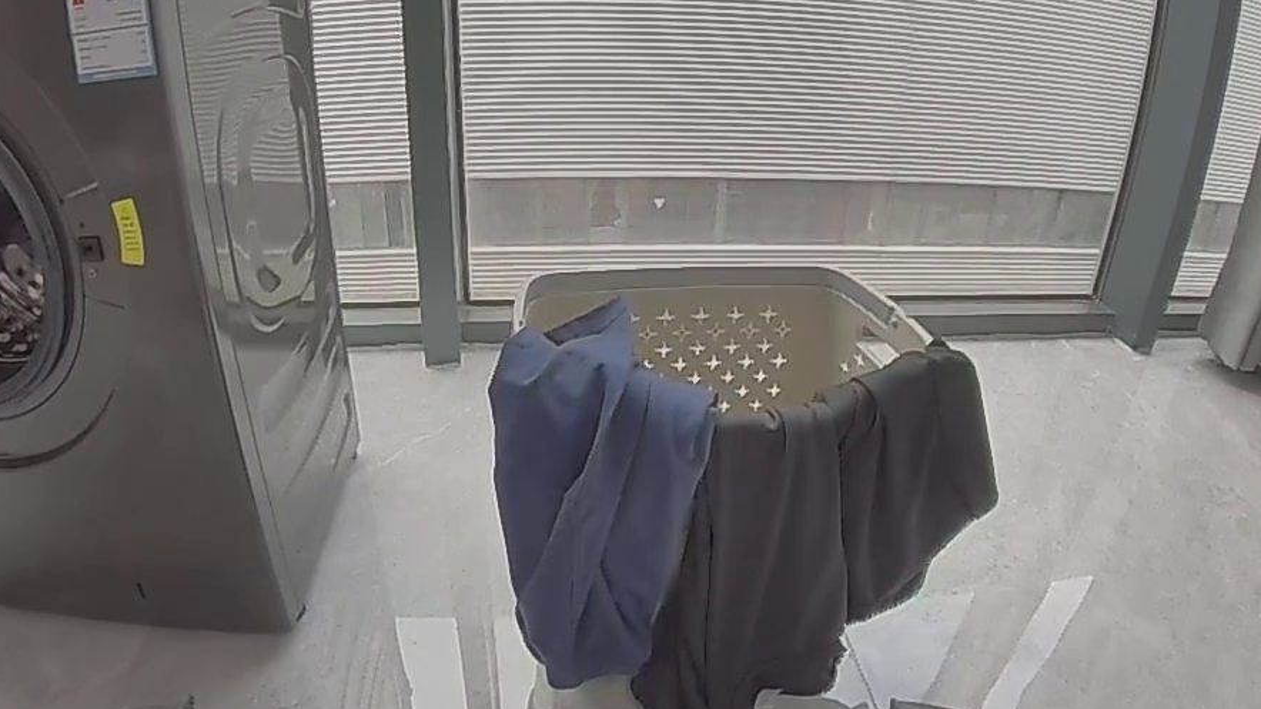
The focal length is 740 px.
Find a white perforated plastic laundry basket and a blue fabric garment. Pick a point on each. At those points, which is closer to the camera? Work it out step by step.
White perforated plastic laundry basket: pixel (823, 297), depth ≈ 80.7 cm
Blue fabric garment: pixel (588, 488), depth ≈ 54.9 cm
Depths: 54.9 < 80.7
Closer to the camera: blue fabric garment
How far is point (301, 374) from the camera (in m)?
0.83
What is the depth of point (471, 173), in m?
1.36
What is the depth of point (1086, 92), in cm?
127.0
